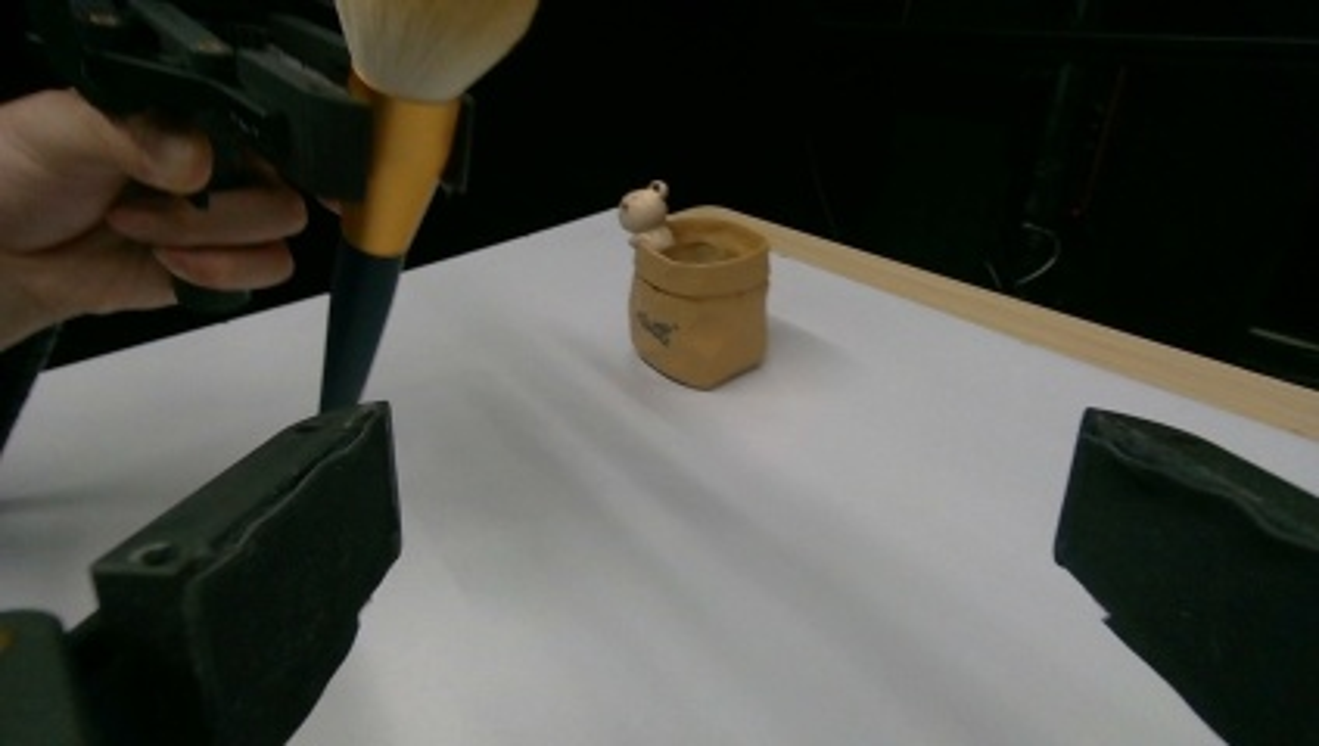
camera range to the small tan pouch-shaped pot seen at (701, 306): 0.36 m
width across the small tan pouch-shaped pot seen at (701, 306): 0.08 m
